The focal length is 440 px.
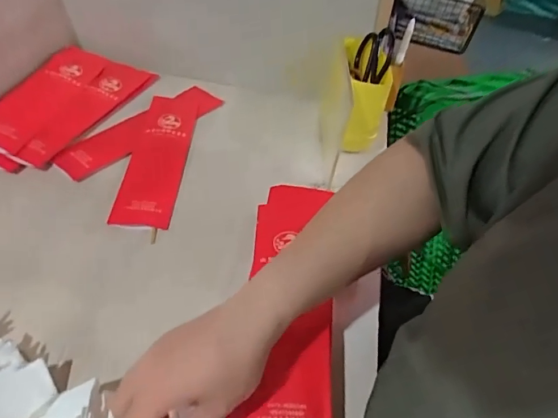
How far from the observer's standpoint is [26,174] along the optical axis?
23.15 inches

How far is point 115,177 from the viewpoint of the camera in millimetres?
602

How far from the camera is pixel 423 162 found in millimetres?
366

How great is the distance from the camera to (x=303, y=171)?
0.637 m

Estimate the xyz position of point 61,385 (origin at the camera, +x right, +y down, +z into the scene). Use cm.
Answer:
(-20.3, 16.5, 41.2)

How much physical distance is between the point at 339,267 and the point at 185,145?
38.2cm

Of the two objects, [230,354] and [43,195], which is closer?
[230,354]

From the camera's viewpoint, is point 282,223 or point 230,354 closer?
point 230,354

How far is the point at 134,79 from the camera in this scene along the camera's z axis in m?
0.753

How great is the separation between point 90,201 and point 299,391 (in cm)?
36.8

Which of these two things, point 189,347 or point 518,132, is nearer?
point 518,132

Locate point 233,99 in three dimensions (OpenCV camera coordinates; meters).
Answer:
(-0.077, -0.184, 0.745)

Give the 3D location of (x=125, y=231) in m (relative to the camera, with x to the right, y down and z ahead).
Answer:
(-0.188, 0.027, 0.539)

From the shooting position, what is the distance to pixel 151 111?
70.1cm

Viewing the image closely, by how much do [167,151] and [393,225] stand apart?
0.391 m

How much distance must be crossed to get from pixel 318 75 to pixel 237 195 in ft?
0.893

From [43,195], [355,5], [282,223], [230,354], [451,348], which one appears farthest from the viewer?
[355,5]

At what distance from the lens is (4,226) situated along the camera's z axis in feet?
1.759

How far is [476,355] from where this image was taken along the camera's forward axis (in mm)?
250

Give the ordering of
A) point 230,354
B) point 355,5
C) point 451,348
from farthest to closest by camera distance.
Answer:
point 355,5, point 230,354, point 451,348

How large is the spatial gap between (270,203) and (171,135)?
22.5 centimetres

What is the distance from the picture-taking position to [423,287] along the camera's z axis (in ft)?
1.833

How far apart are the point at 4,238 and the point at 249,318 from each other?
36.6 cm
